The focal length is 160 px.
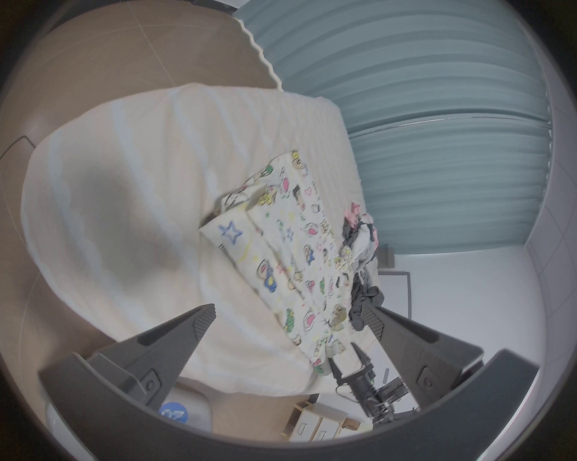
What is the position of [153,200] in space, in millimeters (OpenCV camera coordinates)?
(-132, -29, 121)

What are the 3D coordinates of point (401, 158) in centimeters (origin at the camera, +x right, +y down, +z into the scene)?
(101.6, -65.0, 113.3)

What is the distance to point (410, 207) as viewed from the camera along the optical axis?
4.560 ft

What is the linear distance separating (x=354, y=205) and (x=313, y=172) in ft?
1.561

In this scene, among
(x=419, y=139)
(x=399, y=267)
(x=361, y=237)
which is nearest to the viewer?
(x=361, y=237)

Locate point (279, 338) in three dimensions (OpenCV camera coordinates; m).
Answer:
(-0.017, 0.197, 0.246)

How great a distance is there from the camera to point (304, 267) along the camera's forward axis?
339 mm

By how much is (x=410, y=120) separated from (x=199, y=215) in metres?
1.548

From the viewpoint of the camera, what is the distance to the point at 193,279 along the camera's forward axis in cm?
14.8

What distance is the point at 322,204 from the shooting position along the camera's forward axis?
44.2 cm

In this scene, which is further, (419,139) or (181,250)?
(419,139)

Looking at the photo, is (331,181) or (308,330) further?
(331,181)

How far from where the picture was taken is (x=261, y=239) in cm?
20.4

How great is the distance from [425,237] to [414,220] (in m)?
0.323

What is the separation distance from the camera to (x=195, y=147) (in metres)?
0.160

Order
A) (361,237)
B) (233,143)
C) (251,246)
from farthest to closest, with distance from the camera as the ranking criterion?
(361,237) → (233,143) → (251,246)

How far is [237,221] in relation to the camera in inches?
6.92

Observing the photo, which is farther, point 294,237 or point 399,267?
point 399,267

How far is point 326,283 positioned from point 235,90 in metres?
0.528

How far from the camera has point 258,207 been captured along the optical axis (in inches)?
7.38

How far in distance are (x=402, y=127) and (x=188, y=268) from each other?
159.0cm

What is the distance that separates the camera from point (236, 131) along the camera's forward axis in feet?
0.713

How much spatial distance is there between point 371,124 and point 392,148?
277 millimetres
